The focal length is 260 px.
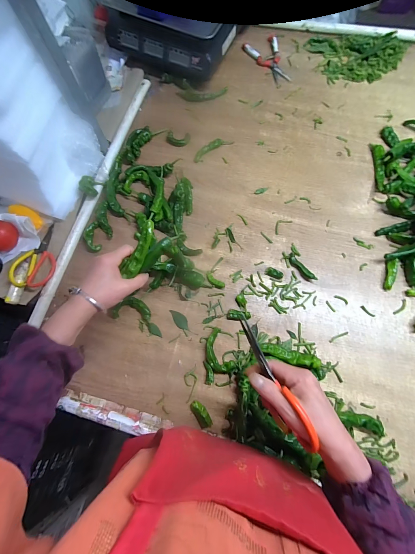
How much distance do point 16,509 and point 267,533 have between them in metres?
0.233

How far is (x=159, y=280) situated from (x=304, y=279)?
0.320 metres

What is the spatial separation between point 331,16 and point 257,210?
119.1cm

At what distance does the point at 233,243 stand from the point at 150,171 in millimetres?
281

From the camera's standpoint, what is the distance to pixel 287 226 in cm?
61.2

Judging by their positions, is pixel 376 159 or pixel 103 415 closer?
pixel 103 415

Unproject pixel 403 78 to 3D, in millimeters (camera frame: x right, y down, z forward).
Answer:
(573, -578, 751)

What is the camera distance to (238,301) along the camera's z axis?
0.552 meters

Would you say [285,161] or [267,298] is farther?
[285,161]

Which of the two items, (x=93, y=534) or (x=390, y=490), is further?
(x=390, y=490)

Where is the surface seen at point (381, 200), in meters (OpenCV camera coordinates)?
(0.418, -0.182, 0.617)

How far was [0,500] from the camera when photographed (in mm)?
218

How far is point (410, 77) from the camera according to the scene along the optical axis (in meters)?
0.753

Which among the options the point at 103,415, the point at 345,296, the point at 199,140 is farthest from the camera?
the point at 199,140

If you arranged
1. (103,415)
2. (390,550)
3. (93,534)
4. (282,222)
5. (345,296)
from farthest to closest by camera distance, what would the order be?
1. (282,222)
2. (345,296)
3. (103,415)
4. (390,550)
5. (93,534)

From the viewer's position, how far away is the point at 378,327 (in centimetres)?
53.2

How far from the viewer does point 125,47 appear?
0.748 metres

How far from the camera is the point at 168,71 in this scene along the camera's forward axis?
0.751m

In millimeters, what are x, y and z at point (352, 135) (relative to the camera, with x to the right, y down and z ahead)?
(392, -382, 695)

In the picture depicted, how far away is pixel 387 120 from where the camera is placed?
27.74 inches

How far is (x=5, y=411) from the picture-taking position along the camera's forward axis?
0.947 feet

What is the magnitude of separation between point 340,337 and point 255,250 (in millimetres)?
256

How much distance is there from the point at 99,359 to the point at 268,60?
0.960 metres
